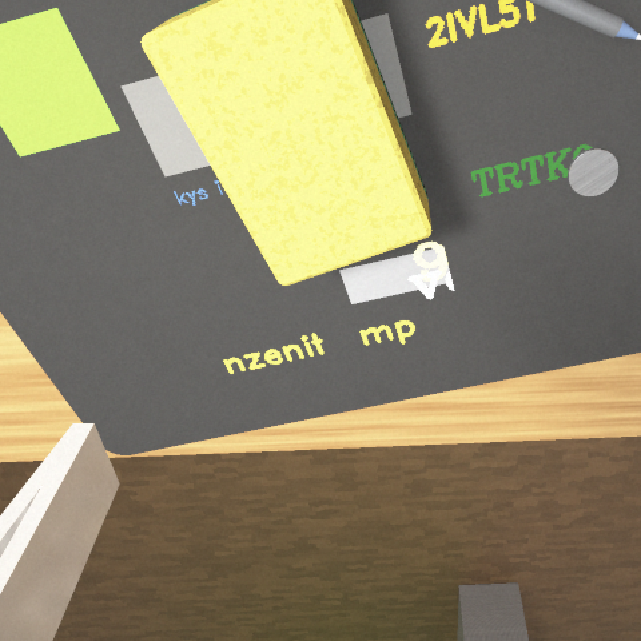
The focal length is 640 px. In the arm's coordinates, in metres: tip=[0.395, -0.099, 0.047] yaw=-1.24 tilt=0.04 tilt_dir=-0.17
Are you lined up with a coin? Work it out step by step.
Coin: at (593, 171)
Spot straight below the gripper: (396, 143)
Gap right in the image ≈ 0.082 m
Gap up in the image ≈ -0.024 m
Image right, in the arm's axes = (cos(yaw), sin(yaw)) = (cos(-1.24), sin(-1.24)) = (0.325, -0.946)
Image up, in the arm's axes = (-sin(yaw), cos(yaw)) = (0.946, 0.325)
Move = gap right * image right + gap up * image up = 0.082 * (0.325, -0.946) + (-0.024) * (0.946, 0.325) = (0.004, -0.085) m
New position = tip + move = (0.395, -0.099) + (0.004, -0.085) = (0.399, -0.184) m
Distance to move = sqrt(0.004^2 + (-0.085)^2) = 0.085 m
Lined up (within 0.02 m)? 0.085 >= 0.02, so no
